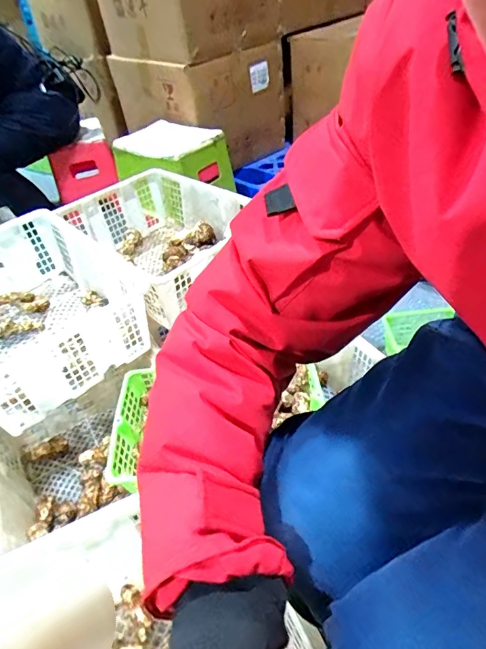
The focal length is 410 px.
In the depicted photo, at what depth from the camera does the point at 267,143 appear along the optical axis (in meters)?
1.503

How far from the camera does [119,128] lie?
5.771 ft

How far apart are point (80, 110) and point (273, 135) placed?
0.706m

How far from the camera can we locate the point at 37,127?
134.4cm

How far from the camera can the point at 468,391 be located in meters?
0.321

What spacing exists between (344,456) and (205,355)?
12.5cm

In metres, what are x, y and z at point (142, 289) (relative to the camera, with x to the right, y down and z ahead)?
(-0.184, -0.064, 0.755)

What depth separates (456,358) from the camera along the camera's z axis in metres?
0.342

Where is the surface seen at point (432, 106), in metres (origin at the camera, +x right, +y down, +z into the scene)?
(0.084, -0.097, 0.183)

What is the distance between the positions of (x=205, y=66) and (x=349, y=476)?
1322 mm

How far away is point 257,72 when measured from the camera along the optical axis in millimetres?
1394

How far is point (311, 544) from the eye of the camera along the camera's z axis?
0.272 m

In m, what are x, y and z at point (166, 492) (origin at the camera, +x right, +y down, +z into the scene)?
(-0.053, 0.117, 0.287)

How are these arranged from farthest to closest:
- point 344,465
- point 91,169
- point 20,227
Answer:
1. point 91,169
2. point 20,227
3. point 344,465

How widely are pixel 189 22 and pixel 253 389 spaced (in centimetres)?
125.5

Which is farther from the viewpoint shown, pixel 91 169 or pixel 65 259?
pixel 91 169

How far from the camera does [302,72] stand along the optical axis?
142.4 centimetres

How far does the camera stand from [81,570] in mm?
443

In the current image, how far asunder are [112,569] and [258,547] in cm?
31.4

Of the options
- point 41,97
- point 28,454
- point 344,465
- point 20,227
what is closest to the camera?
point 344,465

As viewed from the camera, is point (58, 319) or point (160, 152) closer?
point (58, 319)

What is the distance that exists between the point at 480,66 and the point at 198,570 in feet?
0.893

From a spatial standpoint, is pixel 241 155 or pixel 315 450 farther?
pixel 241 155
